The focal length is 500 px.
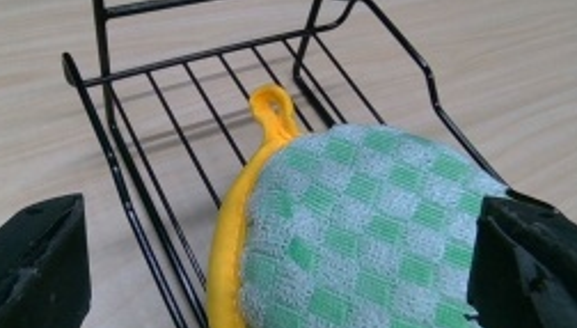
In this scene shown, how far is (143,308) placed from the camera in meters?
0.189

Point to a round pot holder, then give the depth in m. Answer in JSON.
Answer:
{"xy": [369, 301], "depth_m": 0.143}

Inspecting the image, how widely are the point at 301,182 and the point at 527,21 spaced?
0.273 meters

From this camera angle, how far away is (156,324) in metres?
0.186

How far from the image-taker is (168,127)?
0.800ft

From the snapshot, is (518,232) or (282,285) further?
(282,285)

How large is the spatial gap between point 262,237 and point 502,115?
0.204m

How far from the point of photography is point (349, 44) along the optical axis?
30.8cm

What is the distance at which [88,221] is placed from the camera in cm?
20.5

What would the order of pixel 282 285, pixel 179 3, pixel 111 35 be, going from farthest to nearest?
pixel 111 35 > pixel 179 3 > pixel 282 285

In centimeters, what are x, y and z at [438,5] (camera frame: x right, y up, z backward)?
(9.9, 10.5, -35.2)

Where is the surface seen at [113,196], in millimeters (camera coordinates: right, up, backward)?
(-78, -14, -214)

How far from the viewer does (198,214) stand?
0.720ft

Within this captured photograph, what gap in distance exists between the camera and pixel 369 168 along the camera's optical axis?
0.171 meters

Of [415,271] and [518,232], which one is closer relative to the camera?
[518,232]

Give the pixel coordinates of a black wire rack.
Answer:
(145,232)

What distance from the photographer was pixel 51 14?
0.891ft

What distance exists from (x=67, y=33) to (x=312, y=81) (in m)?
0.137

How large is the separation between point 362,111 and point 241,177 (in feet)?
0.396
